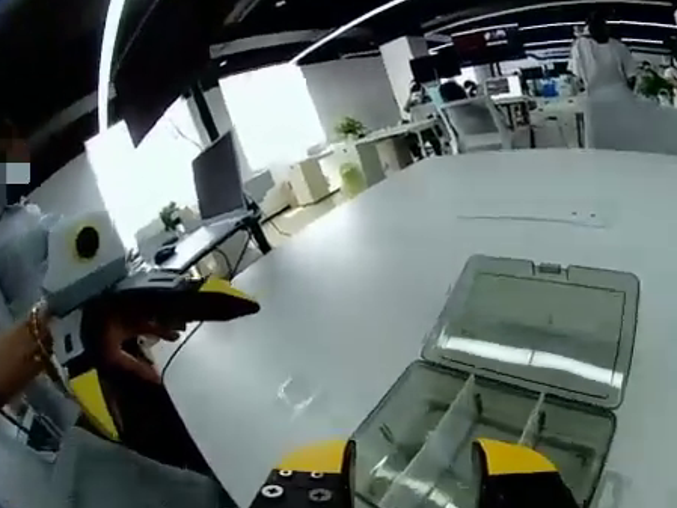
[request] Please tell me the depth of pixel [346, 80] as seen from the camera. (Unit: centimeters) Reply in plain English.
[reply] 522 centimeters or so.
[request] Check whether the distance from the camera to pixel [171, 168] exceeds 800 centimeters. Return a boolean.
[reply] false
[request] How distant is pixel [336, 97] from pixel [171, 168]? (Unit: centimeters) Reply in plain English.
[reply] They're about 302 centimeters apart.
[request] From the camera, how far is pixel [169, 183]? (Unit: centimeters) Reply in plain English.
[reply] Around 378 centimeters.
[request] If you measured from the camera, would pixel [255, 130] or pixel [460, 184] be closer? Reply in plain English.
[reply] Pixel [460, 184] is closest.
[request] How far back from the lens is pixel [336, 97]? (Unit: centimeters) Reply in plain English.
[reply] Pixel [336, 97] sits about 517 centimeters away.
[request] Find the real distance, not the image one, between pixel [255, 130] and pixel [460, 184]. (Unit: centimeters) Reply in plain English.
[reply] My estimate is 444 centimeters.
